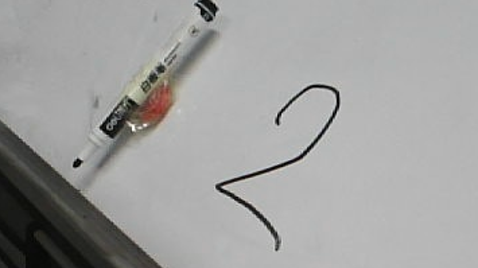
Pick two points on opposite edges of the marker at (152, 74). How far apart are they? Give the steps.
Actual size ≈ 13.5 cm
Edges: (75, 166), (212, 3)
Size in the image = √((212 − 75)² + (166 − 3)²) = 213 px
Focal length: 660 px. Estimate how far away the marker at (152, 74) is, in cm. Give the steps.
Depth = focal length × actual size / size in the image = 660 × 13.5 / 213 = 41.8 cm
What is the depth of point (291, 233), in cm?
34.2
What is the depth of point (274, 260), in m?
0.341
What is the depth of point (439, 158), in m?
0.313
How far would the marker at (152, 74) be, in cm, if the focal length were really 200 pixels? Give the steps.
Depth = focal length × actual size / size in the image = 200 × 13.5 / 213 = 12.7 cm
